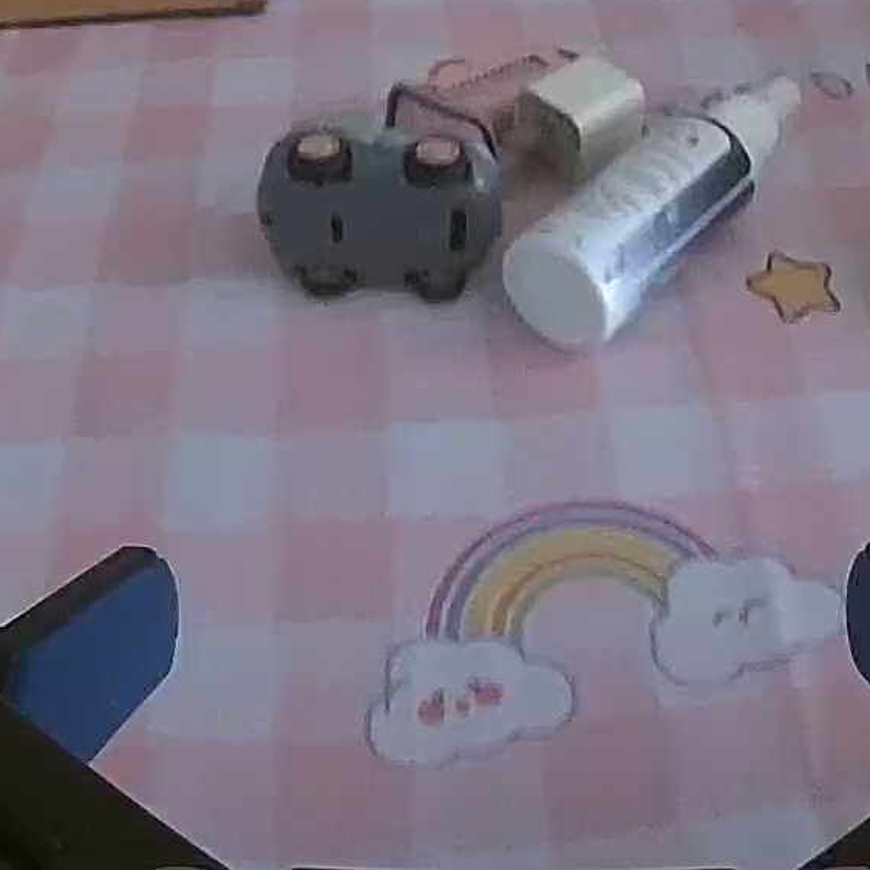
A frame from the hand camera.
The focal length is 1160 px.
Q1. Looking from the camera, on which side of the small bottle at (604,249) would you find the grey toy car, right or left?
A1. left

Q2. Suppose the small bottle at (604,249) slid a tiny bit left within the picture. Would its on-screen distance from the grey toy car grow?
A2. no

